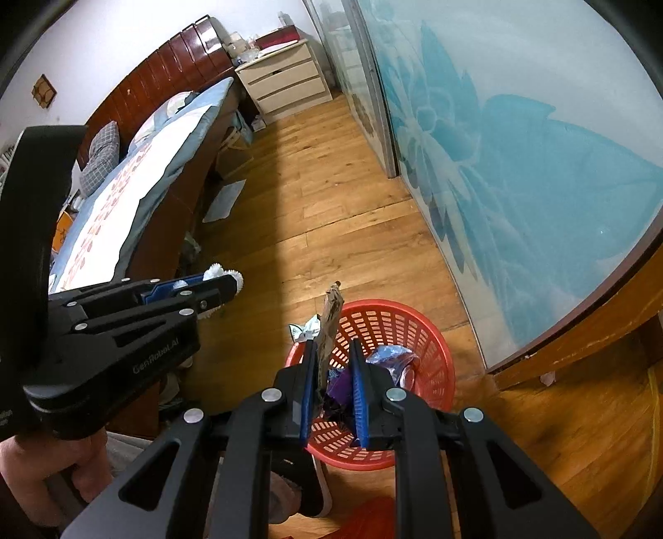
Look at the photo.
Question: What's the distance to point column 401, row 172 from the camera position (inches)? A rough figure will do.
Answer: 33

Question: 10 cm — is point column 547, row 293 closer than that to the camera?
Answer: No.

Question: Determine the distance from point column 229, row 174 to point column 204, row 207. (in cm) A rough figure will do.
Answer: 26

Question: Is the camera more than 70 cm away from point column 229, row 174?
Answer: Yes.

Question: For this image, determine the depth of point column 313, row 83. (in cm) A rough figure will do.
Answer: 130

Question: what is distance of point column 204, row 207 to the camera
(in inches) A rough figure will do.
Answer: 48

